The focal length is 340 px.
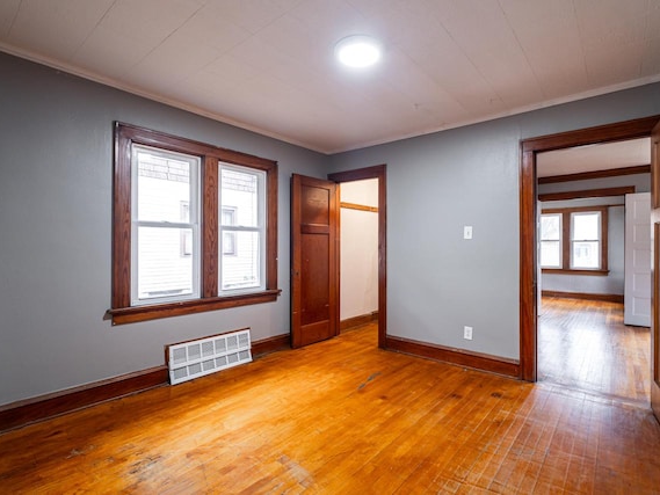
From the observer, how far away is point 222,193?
360 centimetres

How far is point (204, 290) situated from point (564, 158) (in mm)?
5232

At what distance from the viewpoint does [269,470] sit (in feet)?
6.19

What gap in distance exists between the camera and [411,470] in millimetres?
1854

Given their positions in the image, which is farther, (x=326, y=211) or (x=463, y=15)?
(x=326, y=211)

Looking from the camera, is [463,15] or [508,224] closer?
[463,15]

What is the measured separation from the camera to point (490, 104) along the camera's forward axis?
3.03 meters

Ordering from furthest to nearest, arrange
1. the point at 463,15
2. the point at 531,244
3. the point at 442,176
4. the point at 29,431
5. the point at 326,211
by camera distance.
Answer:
the point at 326,211, the point at 442,176, the point at 531,244, the point at 29,431, the point at 463,15

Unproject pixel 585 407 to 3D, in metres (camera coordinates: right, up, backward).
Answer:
(1.98, -1.24, -2.52)

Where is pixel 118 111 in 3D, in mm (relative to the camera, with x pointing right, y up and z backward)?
(-1716, 1108, -2845)

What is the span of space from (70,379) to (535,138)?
4309mm

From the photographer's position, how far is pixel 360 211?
5.45m

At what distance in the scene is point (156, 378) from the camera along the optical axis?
3.05 meters

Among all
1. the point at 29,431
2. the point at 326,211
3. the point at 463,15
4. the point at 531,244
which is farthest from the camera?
the point at 326,211

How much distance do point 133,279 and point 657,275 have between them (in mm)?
3975

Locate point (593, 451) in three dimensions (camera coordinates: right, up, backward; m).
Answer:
(1.59, -1.23, -1.97)

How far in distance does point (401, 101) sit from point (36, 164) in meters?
2.85

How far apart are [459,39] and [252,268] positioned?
2948mm

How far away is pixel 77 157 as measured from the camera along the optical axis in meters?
2.65

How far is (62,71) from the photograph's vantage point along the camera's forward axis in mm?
2561

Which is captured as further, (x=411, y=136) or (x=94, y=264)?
(x=411, y=136)

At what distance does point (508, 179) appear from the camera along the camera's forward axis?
3161 millimetres

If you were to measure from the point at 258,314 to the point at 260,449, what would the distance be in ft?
6.17
